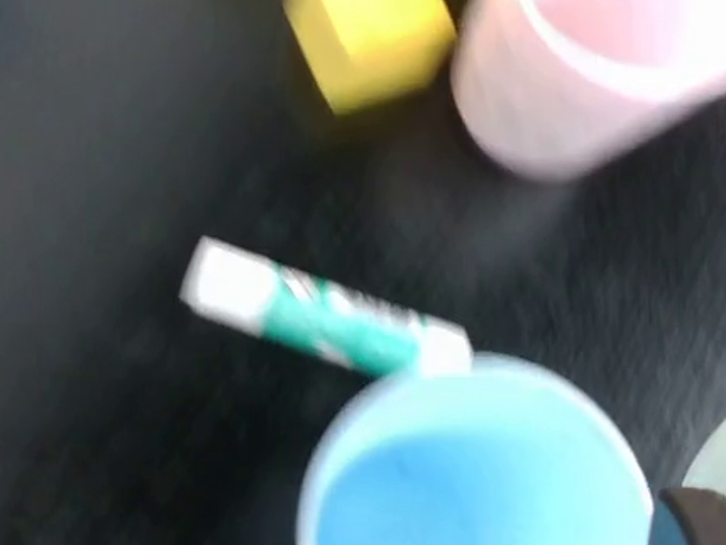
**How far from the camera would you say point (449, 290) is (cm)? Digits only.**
32.6

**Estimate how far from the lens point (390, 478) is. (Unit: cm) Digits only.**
29.0

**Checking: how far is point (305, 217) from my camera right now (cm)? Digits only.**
32.5

